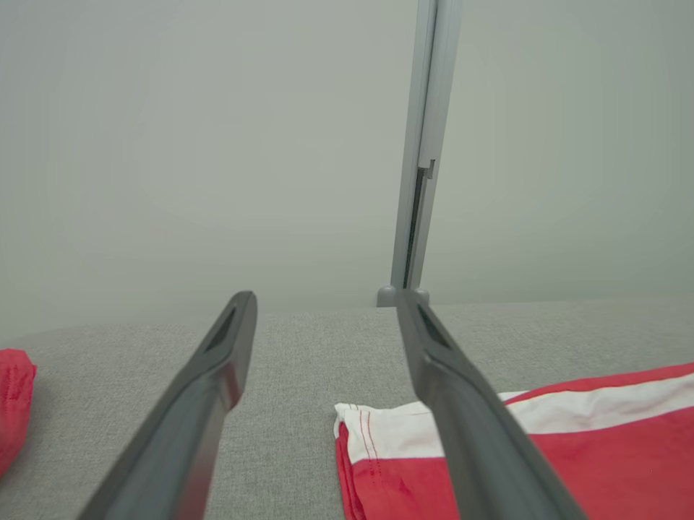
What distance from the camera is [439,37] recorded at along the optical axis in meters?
0.587

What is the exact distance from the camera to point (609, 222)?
74.7 centimetres

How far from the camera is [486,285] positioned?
778 mm

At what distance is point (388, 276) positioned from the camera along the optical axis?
759 mm

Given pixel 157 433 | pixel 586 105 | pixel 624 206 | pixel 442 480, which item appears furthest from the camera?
pixel 624 206

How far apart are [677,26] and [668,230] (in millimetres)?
398

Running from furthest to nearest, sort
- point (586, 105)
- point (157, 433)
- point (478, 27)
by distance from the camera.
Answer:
point (586, 105)
point (478, 27)
point (157, 433)

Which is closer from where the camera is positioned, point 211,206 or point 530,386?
point 530,386

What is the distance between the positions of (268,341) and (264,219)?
1.179ft

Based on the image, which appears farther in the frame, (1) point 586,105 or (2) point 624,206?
(2) point 624,206

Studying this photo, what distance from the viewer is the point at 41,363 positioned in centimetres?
32.2

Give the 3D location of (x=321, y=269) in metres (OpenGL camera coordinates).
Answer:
(-0.053, -0.021, -0.731)

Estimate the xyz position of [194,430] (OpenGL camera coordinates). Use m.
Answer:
(-0.028, -0.032, -0.063)

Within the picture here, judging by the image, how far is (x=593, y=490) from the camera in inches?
7.68

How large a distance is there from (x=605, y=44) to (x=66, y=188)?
3.161 feet

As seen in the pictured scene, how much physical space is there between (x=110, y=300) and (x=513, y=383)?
73.9 centimetres

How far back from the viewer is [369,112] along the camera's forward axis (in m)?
0.623

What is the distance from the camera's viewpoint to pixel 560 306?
469mm

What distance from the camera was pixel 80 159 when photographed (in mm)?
587

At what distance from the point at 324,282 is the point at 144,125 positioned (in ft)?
1.409

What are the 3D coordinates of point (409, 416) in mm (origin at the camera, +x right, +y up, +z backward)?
(44, -111, -246)

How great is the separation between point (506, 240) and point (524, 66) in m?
0.317

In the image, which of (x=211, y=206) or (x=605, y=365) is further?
(x=211, y=206)
